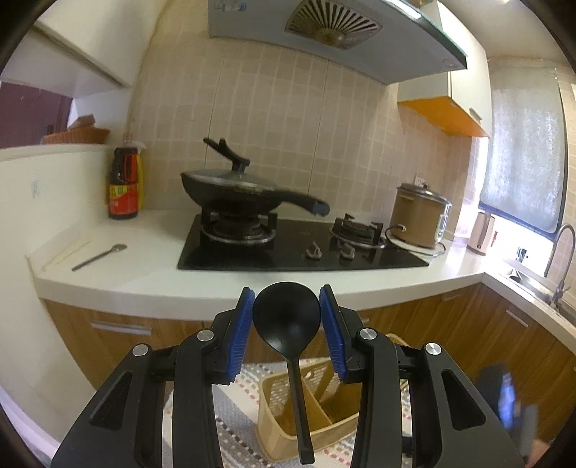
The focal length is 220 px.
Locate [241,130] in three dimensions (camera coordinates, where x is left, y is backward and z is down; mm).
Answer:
(184, -782, -425)

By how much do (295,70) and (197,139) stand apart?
501 millimetres

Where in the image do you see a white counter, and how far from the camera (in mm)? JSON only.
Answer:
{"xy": [144, 284], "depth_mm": 318}

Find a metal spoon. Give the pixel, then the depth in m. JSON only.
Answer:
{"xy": [99, 256], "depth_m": 0.353}

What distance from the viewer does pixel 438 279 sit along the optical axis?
526 mm

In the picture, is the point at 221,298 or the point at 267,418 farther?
the point at 221,298

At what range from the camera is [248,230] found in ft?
1.974

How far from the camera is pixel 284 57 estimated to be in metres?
0.705

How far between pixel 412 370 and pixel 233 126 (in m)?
0.896

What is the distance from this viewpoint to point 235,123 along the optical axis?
2.515 ft

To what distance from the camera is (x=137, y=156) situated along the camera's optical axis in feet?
2.077

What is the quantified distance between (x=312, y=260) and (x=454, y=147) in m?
1.320

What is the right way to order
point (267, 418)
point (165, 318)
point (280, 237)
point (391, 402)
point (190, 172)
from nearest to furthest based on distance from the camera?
point (391, 402) → point (267, 418) → point (165, 318) → point (190, 172) → point (280, 237)

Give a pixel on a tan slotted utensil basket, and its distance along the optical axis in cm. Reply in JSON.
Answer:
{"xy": [277, 425], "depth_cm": 13.0}

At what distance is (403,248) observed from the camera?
2.457 ft

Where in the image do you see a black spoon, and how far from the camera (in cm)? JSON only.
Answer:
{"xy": [286, 320], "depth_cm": 11.1}

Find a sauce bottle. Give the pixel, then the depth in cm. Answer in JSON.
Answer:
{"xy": [124, 184], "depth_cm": 55.5}

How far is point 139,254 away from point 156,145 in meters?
0.526

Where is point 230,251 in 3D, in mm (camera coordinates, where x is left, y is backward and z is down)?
(136, -510, 30)

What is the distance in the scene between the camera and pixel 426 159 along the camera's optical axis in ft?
3.554

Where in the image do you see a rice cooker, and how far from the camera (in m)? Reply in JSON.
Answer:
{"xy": [419, 220], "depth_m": 0.798}

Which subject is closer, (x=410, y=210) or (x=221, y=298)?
(x=221, y=298)

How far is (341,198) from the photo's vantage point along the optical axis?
1009mm
